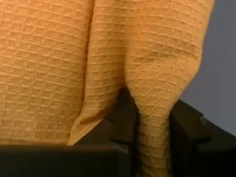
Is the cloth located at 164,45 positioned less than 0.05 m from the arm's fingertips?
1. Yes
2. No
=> 1.
